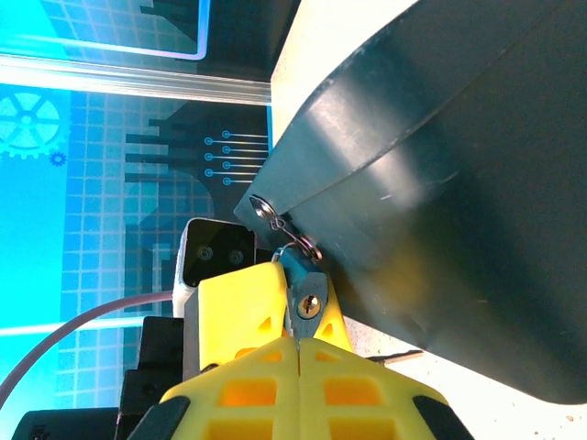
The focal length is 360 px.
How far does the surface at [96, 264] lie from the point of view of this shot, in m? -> 0.693m.
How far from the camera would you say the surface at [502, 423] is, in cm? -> 19.9cm.
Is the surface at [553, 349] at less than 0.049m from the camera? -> No.
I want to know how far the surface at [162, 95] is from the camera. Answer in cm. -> 77.7cm.
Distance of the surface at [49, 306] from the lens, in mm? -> 659mm.
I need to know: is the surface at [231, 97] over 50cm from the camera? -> Yes.
